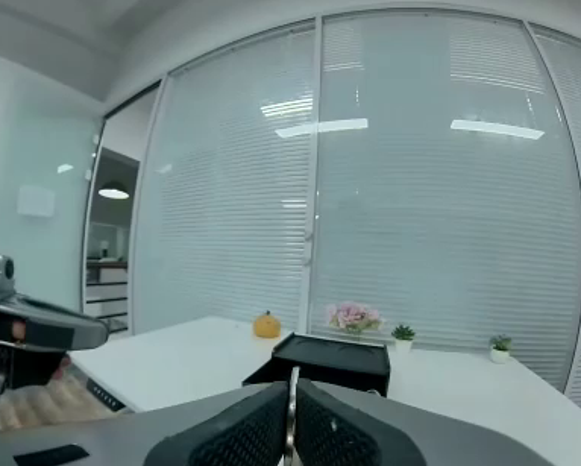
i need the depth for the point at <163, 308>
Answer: 108.9cm
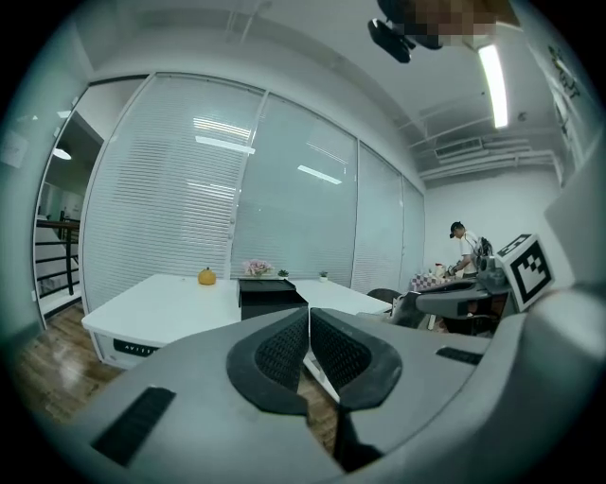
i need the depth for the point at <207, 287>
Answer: 61.1cm
